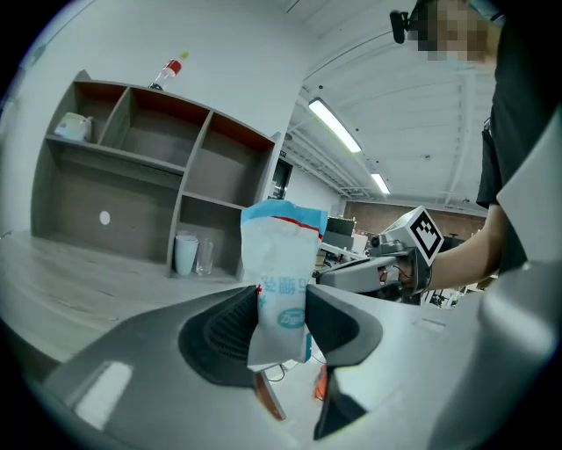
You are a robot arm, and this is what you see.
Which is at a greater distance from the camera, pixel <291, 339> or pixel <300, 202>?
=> Pixel <300, 202>
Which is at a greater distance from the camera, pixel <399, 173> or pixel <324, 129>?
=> Pixel <399, 173>
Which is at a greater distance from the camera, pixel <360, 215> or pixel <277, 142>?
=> Pixel <360, 215>
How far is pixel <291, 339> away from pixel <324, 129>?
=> Approx. 9.7 feet
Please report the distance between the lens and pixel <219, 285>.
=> Approx. 1.3 feet
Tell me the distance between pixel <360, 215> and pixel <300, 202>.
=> Approx. 8.9 feet
